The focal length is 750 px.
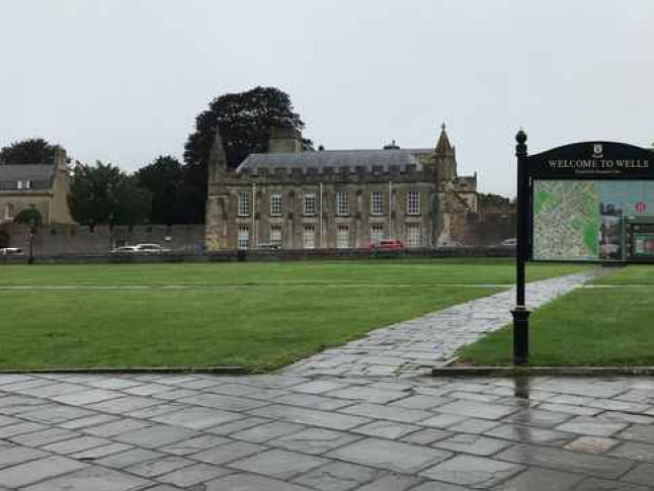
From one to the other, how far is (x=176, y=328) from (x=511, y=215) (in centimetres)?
5719

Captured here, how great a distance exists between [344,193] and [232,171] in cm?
1141

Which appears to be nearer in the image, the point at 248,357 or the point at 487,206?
the point at 248,357

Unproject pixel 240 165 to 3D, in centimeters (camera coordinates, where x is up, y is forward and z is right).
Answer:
(792, 7425, -851)

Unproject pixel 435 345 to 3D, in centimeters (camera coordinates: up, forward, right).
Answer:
(-133, 984, 145)

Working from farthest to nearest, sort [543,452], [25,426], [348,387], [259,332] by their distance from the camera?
[259,332], [348,387], [25,426], [543,452]

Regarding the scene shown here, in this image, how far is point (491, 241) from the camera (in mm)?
67214

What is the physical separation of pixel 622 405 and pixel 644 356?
2.32 meters

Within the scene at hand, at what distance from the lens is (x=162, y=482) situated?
4609mm

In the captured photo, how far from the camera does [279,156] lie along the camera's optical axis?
73.9 meters

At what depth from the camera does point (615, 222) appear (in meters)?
8.22

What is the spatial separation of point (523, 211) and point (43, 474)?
5.66m

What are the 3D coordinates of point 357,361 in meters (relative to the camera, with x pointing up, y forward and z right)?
(-1.36, 8.75, 0.37)

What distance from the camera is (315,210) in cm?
7092

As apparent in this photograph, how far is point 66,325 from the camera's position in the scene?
42.5 feet

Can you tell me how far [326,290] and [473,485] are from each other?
16.0 metres

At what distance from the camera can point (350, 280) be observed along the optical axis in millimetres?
24761

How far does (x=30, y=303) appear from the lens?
17.6 m

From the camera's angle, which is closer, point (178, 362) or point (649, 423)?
point (649, 423)

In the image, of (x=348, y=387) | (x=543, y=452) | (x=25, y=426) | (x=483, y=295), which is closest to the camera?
(x=543, y=452)

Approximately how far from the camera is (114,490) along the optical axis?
4493 millimetres

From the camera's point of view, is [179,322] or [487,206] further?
[487,206]

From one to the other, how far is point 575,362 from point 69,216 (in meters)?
79.5
